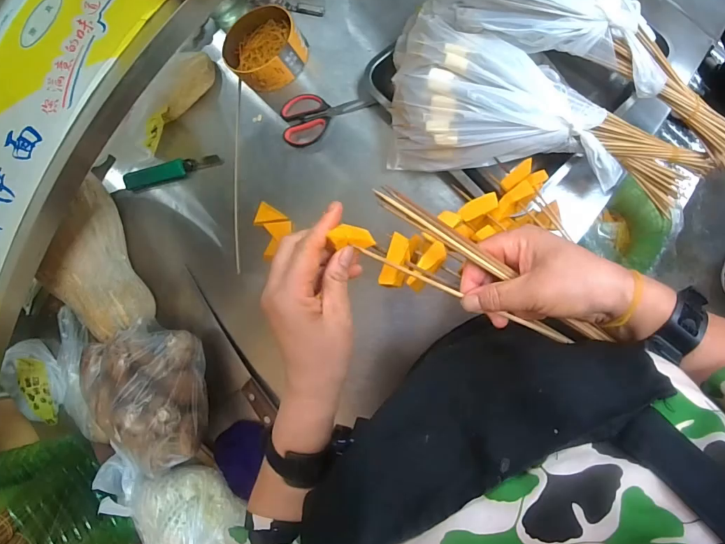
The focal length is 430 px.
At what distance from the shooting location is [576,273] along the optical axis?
0.854 feet

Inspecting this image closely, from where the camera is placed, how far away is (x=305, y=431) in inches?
12.24

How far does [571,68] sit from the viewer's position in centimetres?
53.4

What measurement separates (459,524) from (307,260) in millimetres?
198

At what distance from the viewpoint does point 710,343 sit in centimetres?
24.0

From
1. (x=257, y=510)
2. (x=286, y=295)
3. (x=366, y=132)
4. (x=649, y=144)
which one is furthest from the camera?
(x=366, y=132)

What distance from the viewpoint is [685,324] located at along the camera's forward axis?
0.793 ft

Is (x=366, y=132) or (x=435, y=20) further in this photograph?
(x=366, y=132)

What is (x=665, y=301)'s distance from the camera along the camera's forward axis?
0.250 meters

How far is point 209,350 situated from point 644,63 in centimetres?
69.2

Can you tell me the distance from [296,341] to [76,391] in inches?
22.04

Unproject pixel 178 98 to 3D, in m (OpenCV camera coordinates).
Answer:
(-0.323, -0.283, 0.640)

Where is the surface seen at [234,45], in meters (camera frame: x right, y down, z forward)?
(-0.216, -0.352, 0.592)

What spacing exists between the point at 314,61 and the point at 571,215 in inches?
18.22

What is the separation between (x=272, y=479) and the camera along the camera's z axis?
0.329m

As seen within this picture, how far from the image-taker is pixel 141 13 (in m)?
0.315

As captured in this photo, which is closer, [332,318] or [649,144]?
[332,318]

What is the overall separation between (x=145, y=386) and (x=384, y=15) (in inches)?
25.65

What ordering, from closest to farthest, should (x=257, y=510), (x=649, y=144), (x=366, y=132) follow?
1. (x=257, y=510)
2. (x=649, y=144)
3. (x=366, y=132)

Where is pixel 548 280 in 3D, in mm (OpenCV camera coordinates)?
(123, 7, 267)

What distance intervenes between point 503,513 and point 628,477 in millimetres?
66

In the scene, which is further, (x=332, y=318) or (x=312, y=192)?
(x=312, y=192)

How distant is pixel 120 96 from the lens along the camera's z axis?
13.66 inches
